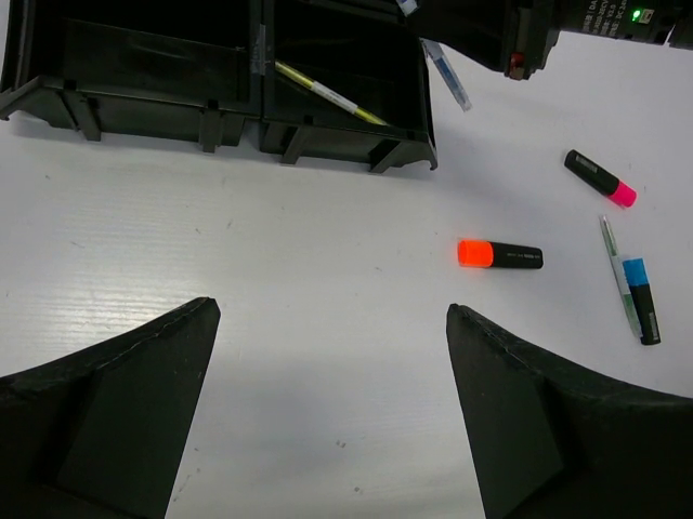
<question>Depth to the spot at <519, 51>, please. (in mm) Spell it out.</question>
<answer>Two hundred forty-six millimetres.</answer>
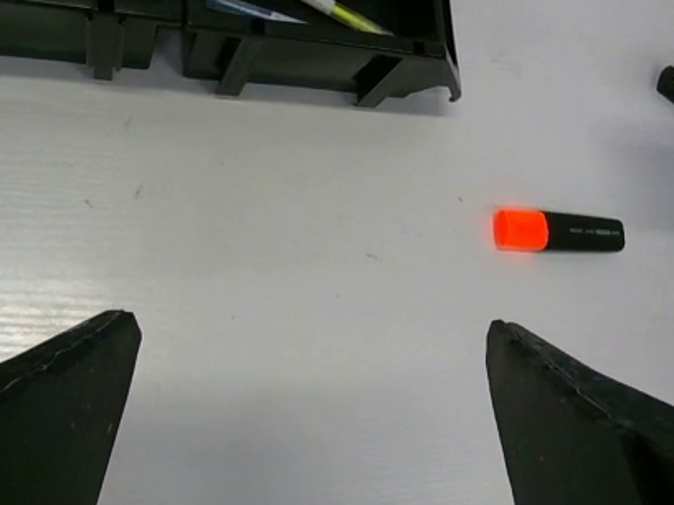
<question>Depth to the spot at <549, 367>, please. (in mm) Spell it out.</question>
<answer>One hundred nine millimetres.</answer>
